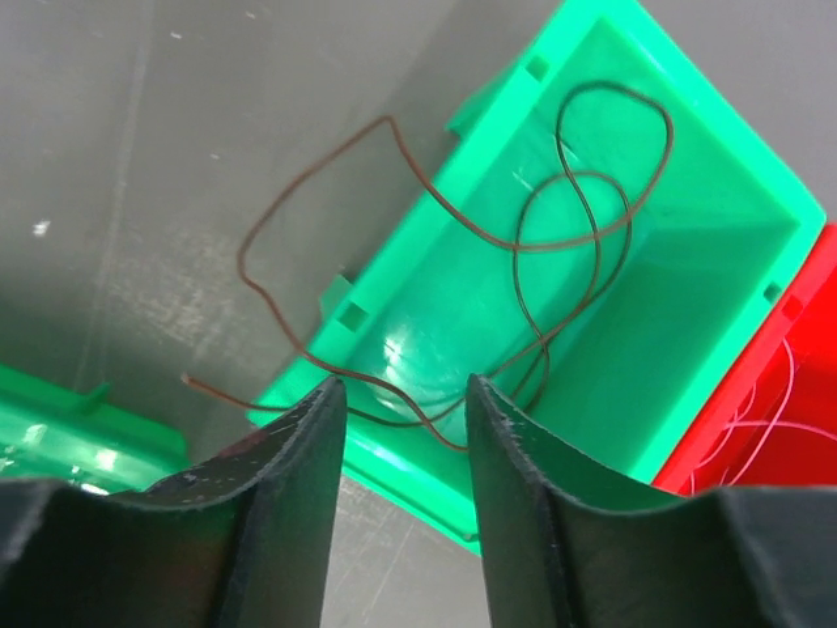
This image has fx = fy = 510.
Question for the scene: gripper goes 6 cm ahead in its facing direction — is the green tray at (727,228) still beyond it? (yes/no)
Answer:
yes
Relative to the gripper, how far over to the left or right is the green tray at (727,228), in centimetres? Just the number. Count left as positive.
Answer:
-12.5
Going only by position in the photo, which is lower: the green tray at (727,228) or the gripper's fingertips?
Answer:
the gripper's fingertips
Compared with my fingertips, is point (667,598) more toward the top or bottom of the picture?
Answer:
bottom
